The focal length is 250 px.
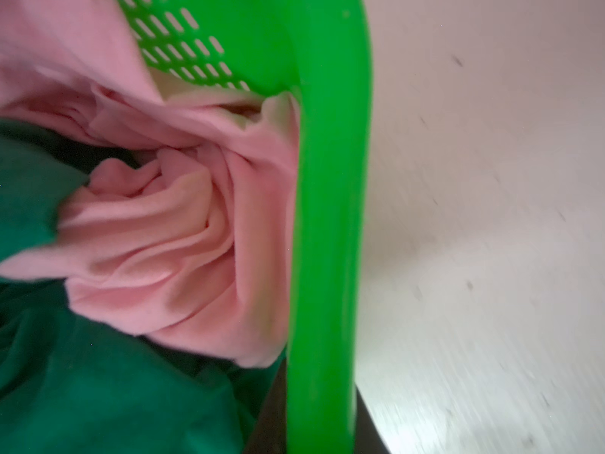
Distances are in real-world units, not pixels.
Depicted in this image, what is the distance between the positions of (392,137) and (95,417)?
186 mm

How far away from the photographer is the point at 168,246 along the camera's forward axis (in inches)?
4.56

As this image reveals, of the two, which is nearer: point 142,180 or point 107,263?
point 107,263

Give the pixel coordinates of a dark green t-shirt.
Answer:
(39, 392)

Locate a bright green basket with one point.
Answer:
[326,235]

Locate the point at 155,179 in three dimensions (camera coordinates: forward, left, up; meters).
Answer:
(0.139, 0.079, 0.024)

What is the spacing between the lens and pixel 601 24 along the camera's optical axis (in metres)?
0.116

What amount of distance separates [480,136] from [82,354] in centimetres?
21.3

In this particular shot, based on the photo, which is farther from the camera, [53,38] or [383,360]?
[383,360]

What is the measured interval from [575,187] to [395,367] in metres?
0.122

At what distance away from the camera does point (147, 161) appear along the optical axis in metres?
0.147

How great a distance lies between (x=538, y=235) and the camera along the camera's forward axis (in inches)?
4.80

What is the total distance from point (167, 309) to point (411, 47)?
177 millimetres

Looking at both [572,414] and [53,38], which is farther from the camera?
[572,414]

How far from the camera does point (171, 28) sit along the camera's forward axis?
96mm

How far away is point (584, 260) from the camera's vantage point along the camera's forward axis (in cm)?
11.6

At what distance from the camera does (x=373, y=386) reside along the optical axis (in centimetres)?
14.5

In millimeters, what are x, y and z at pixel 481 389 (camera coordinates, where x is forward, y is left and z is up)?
(128, -93, -78)

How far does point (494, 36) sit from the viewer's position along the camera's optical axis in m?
0.129
